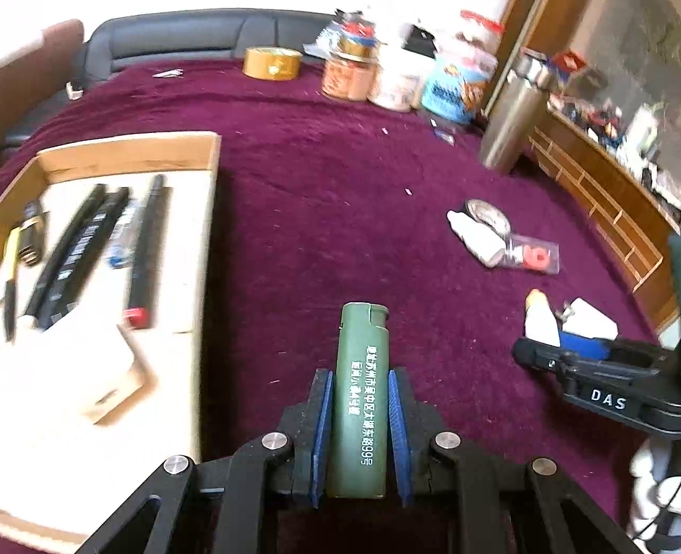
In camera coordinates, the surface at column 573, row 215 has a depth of 40.8 cm.
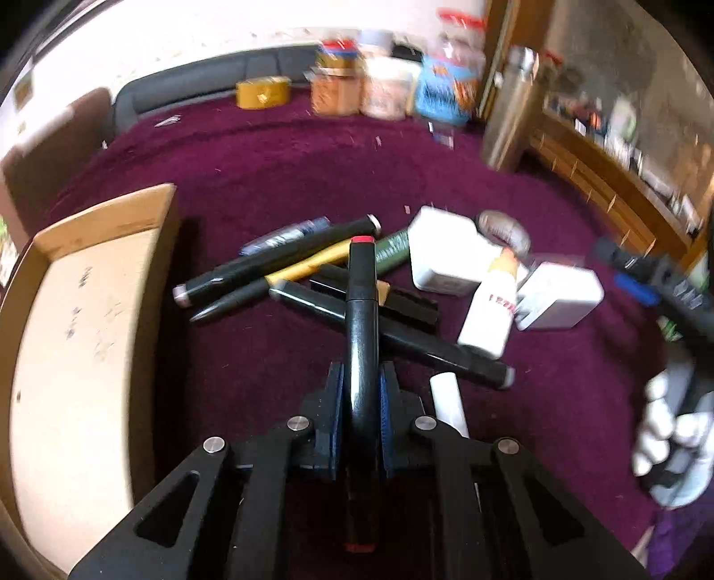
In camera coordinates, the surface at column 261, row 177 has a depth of 24.0 cm.
